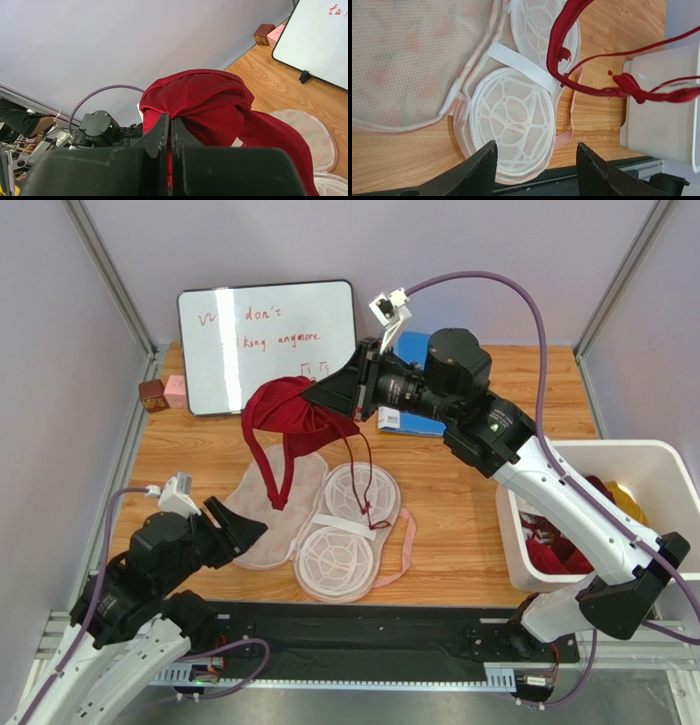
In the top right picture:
Compute the depth of the laundry bag located at x=373, y=48 in camera coordinates. Use cm. Digits only.
24.9
Could you work out how far sideways the hand has to go to line up with the laundry bag located at x=373, y=48? Use cm.
left: 16.4
